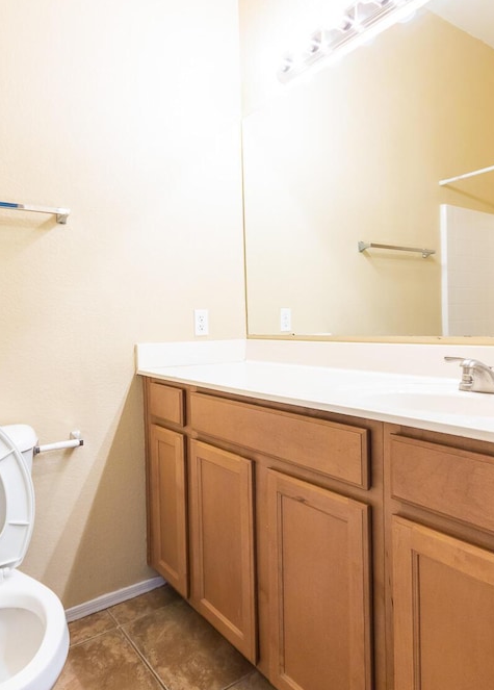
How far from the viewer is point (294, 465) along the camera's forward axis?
1079 millimetres

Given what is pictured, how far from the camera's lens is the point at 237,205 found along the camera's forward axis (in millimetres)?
2011

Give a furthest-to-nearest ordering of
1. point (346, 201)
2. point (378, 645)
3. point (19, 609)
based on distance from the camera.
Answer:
1. point (346, 201)
2. point (19, 609)
3. point (378, 645)

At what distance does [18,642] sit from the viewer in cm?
105

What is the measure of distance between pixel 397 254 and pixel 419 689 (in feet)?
3.79

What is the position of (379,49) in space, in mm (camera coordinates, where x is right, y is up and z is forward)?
(425, 961, 1563)

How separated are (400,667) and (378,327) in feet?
3.15

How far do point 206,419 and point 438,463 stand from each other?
0.73 meters

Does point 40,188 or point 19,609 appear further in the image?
point 40,188

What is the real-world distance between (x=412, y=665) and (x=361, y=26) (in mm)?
1759

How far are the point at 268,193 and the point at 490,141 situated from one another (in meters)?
0.88

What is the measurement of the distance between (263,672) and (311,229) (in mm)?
1475

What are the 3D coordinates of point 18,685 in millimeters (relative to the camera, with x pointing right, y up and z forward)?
(-426, -633, 793)

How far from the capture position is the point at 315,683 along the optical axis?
1.02 metres

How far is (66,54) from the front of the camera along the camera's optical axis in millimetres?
1532

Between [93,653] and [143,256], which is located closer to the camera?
[93,653]

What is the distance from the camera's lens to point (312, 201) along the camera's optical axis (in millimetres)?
1807

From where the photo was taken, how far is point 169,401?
155 cm

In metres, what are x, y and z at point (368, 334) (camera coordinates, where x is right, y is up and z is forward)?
(0.40, 0.03, 1.56)

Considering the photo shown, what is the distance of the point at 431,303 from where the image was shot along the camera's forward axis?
1.40 metres

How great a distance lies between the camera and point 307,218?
1.83 meters

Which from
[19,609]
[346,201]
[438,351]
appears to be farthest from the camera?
[346,201]
